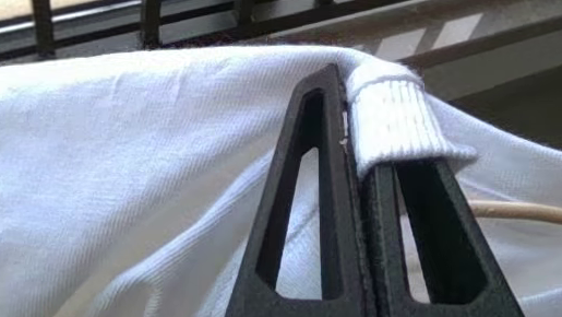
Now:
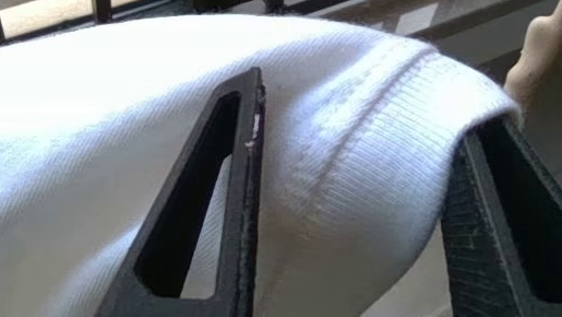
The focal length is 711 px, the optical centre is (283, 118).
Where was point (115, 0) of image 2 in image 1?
out of view
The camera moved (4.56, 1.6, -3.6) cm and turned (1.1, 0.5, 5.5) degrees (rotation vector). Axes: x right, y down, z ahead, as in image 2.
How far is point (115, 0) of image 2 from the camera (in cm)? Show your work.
Same point in image 1: out of view, so can't triangulate
Depth by eye ≈ 100.7 cm
